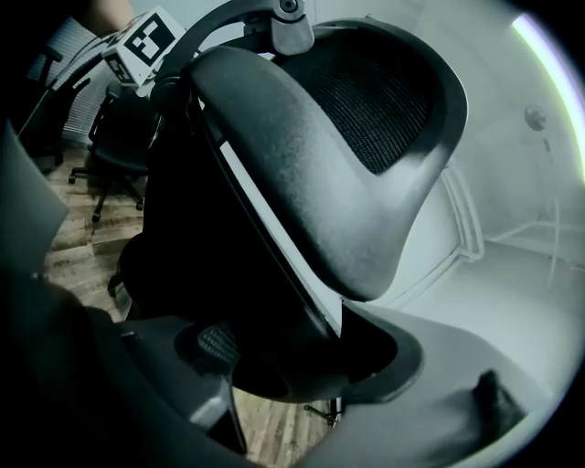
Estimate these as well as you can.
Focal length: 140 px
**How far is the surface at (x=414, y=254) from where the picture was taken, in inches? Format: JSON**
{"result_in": 61.8}

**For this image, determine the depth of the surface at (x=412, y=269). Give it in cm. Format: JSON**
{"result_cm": 159.4}

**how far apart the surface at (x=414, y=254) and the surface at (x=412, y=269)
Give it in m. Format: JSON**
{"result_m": 0.219}

